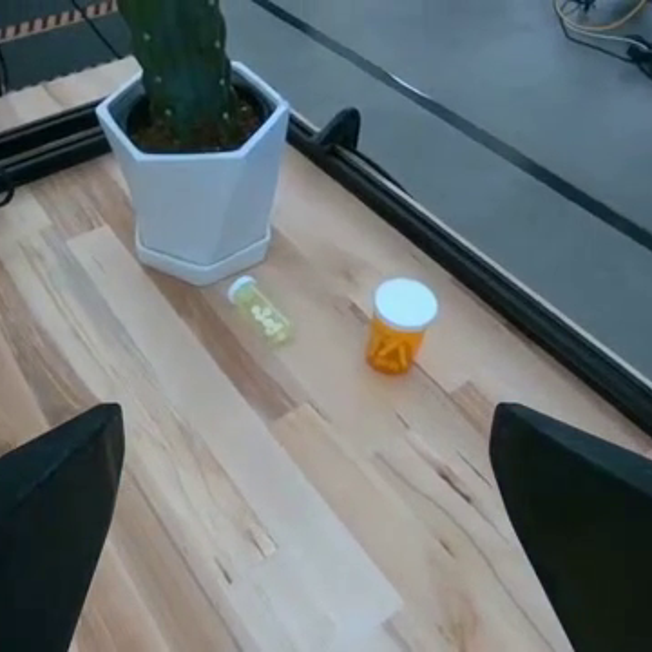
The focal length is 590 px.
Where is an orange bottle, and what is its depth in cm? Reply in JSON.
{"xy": [397, 326], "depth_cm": 41.5}
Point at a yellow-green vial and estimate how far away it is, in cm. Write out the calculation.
Position in the image: (261, 310)
Opposite edges: (234, 281), (286, 341)
Apparent span = sqrt((286 - 234)^2 + (341 - 281)^2) = 79 px
True span: about 6.8 cm
Depth = focal length * true span / apparent span = 590 * 6.8 / 79 = 50.8 cm
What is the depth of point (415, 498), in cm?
39.8
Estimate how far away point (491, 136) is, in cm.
226.6
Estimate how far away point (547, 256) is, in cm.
184.8
